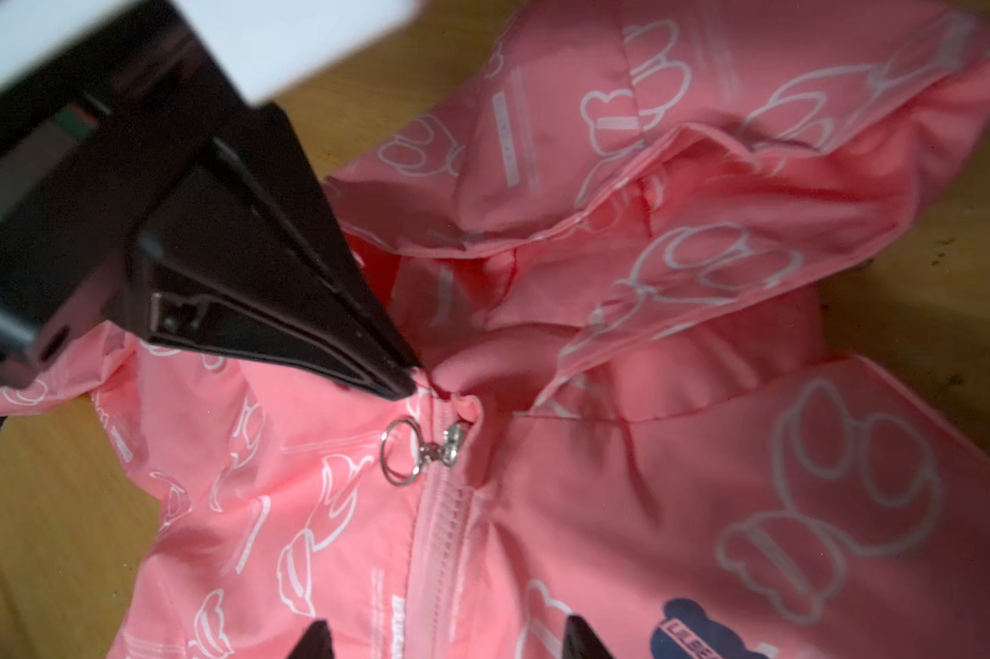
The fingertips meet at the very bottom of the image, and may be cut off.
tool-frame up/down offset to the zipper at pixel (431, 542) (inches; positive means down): 1.1
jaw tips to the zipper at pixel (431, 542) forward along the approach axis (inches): 2.2
